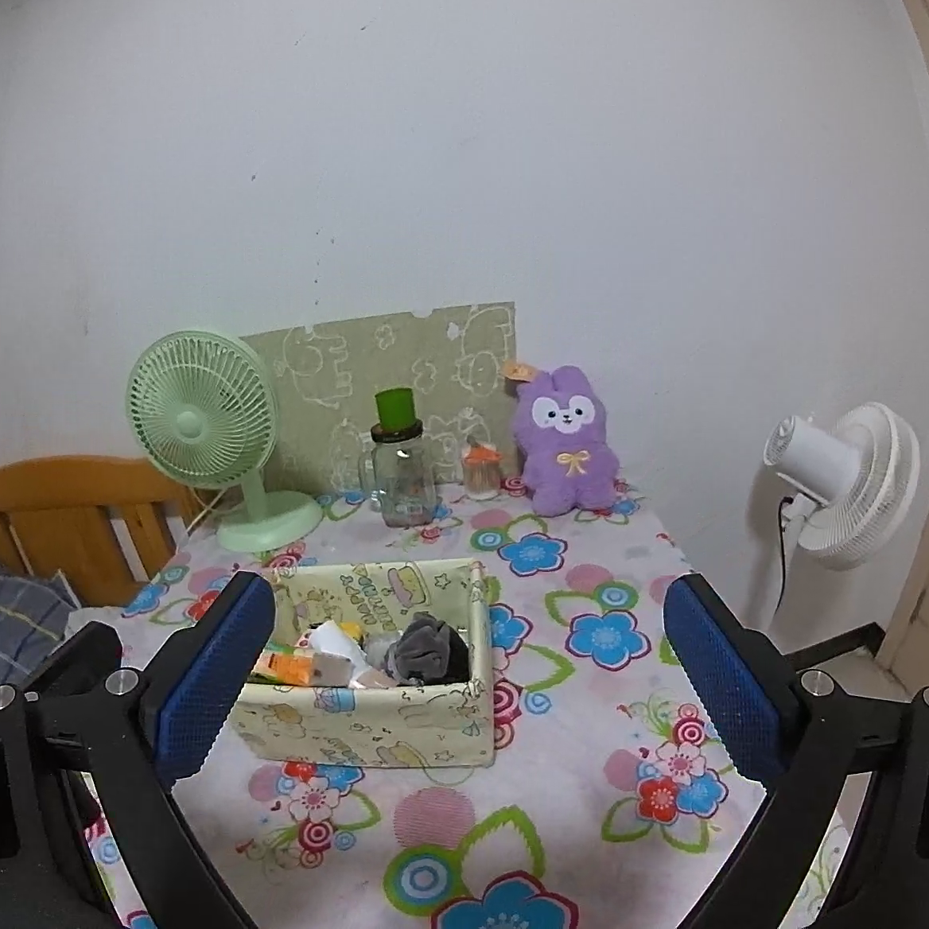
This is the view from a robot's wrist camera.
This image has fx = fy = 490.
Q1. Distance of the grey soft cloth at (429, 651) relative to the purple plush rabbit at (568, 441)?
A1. Roughly 15.8 inches

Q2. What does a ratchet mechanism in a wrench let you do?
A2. It lets you keep turning a fastener in one direction without lifting the wrench off to reset it.

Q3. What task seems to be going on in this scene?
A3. Tidying items on a table

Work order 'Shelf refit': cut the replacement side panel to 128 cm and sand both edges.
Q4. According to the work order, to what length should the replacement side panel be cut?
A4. The replacement side panel should be cut to 128 cm.

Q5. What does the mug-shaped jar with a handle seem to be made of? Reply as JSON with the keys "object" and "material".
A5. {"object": "jar", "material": "glass"}

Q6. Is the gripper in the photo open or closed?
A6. The gripper is open.

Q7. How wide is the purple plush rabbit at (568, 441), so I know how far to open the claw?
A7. Roughly 5.1 inches

